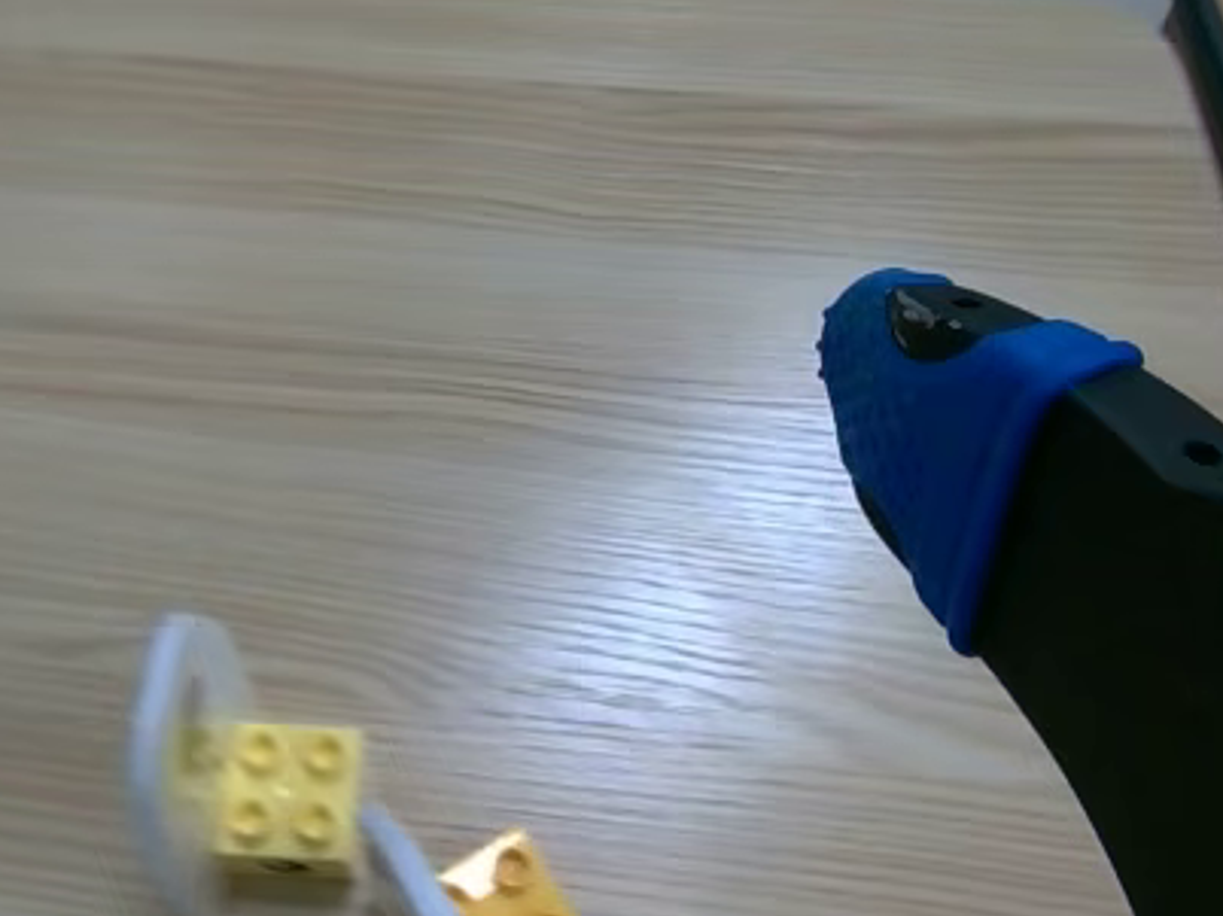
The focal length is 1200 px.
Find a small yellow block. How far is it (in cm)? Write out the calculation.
Pixel: (290, 780)
Endpoints: (283, 875), (292, 730)
Size in pixels = √((292 − 283)² + (875 − 730)²) = 145 px
Physical size ≈ 3.4 cm
Depth = focal length × physical size / size in pixels = 1200 × 3.4 / 145 = 28.1 cm
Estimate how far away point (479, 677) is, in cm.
32.9
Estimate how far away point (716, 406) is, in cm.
38.0
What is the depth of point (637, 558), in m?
0.349
